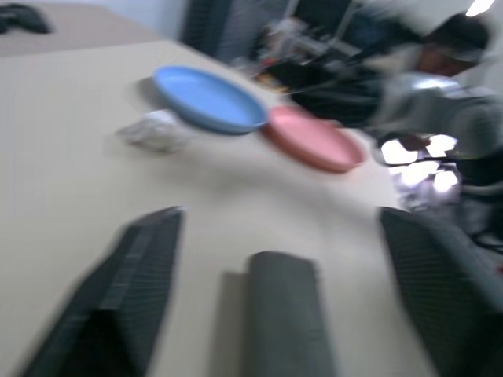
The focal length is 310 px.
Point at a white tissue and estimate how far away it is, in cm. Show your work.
Position in the image: (158, 133)
Endpoints: (144, 116), (166, 152)
Apparent size = √((166 - 144)² + (152 - 116)²) = 42 px
True size ≈ 4.6 cm
Depth = focal length · true size / apparent size = 310 · 4.6 / 42 = 34.0 cm
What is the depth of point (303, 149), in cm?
47.5
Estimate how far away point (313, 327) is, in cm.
19.6
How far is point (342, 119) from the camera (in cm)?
30.9
